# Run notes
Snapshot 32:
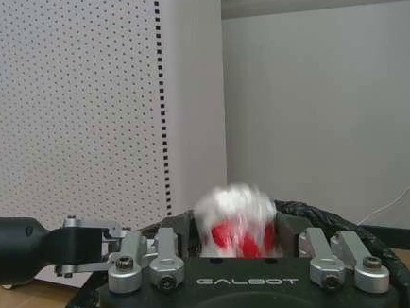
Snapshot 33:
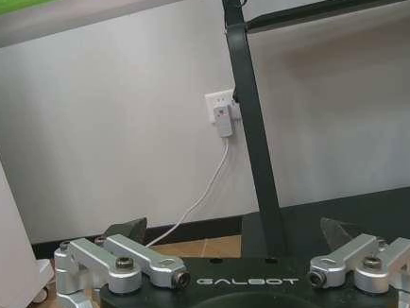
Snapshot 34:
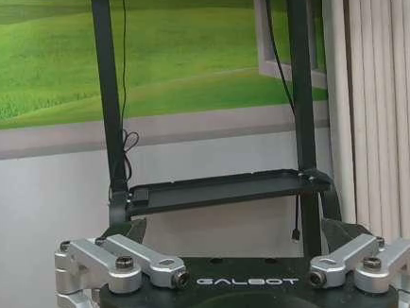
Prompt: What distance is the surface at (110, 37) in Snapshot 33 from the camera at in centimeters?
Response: 101

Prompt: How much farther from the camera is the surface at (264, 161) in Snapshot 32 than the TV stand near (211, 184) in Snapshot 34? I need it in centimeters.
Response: 19

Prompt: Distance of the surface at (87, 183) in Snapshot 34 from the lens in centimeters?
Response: 108

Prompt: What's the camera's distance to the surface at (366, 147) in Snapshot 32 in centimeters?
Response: 104

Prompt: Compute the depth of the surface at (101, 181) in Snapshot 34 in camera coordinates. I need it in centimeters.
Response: 108

